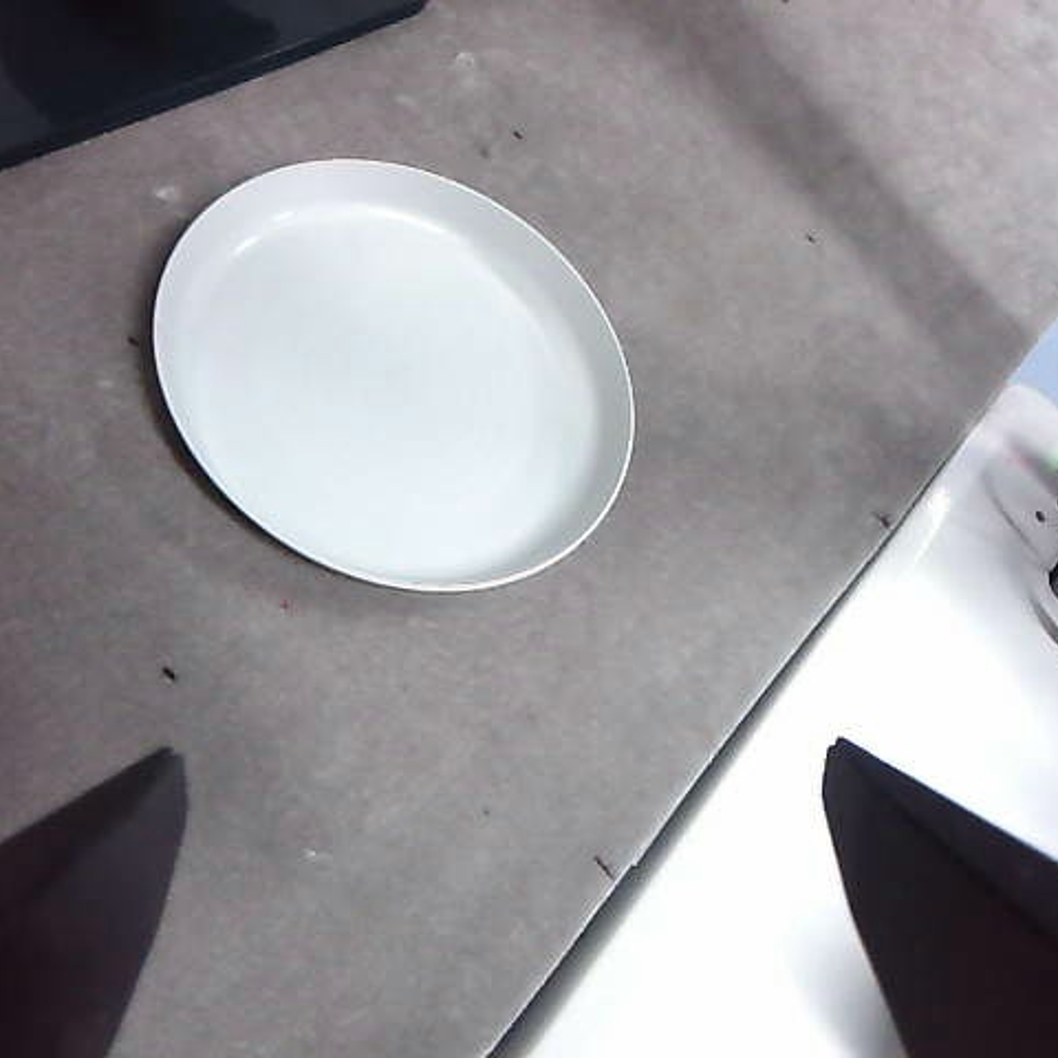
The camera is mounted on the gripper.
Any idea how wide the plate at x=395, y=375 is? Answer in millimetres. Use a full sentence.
The plate at x=395, y=375 measures 188 millimeters across.
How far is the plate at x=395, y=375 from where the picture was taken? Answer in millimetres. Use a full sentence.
Looking through the camera, the plate at x=395, y=375 is about 392 millimeters away.
